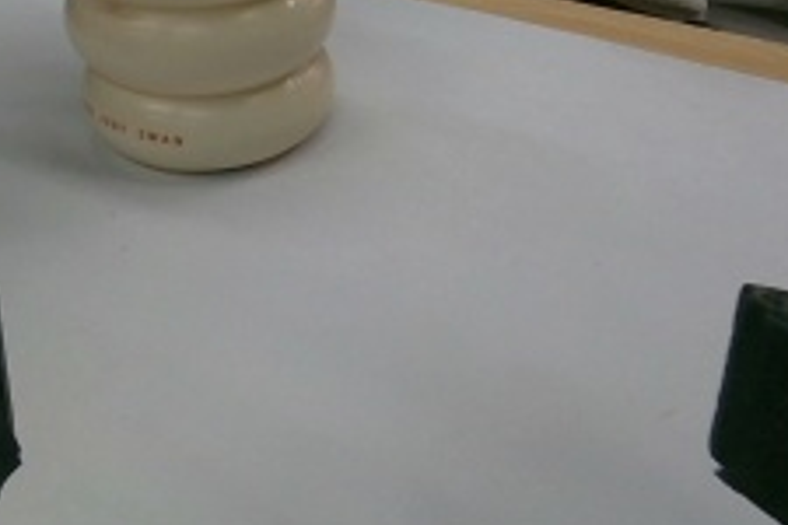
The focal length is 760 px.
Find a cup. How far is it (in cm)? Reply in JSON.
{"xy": [194, 12], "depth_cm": 25.2}
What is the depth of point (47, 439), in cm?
20.1
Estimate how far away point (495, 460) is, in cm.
19.3
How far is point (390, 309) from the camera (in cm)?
23.7
